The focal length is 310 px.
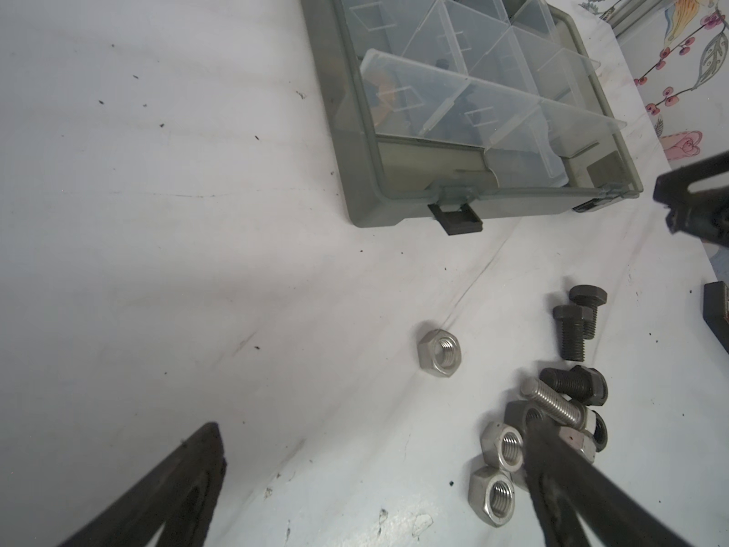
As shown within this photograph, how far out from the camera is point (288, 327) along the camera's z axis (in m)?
0.16

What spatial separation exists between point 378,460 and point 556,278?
213mm

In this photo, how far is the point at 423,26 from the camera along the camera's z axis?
206 millimetres

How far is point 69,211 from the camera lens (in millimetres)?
132

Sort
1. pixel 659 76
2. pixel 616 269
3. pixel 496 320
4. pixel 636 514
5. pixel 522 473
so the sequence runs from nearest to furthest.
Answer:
1. pixel 636 514
2. pixel 522 473
3. pixel 496 320
4. pixel 616 269
5. pixel 659 76

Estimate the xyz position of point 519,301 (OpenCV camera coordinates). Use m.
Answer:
(0.123, 0.021, 0.239)

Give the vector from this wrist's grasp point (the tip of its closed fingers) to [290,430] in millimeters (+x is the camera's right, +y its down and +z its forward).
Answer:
(-38, 20, 52)

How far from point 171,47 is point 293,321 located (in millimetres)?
155

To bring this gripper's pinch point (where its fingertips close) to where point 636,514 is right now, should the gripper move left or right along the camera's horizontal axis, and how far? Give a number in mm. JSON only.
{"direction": "right", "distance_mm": 51}

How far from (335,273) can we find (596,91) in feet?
1.09

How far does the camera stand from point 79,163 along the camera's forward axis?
0.14m

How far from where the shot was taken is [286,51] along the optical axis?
201mm

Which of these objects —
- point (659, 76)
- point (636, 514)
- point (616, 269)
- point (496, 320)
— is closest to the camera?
point (636, 514)

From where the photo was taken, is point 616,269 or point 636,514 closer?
point 636,514

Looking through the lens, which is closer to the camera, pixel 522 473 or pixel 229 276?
pixel 229 276

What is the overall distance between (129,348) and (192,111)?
0.375 ft

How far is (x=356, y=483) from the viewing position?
0.15 metres

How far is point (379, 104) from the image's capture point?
0.18m

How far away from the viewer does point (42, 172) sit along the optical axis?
0.432 ft

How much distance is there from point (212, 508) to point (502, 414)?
0.591 feet

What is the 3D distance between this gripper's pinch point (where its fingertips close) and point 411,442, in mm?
90

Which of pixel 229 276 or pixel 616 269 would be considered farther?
pixel 616 269

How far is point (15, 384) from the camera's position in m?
0.11

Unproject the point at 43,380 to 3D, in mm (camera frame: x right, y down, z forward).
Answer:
(-117, 37, 117)

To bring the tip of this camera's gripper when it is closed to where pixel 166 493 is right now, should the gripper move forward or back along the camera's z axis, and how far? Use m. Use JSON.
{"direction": "back", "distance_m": 0.023}

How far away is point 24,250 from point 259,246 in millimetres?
87

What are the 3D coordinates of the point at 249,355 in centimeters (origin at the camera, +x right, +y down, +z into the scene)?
(-5.4, 3.6, 14.8)
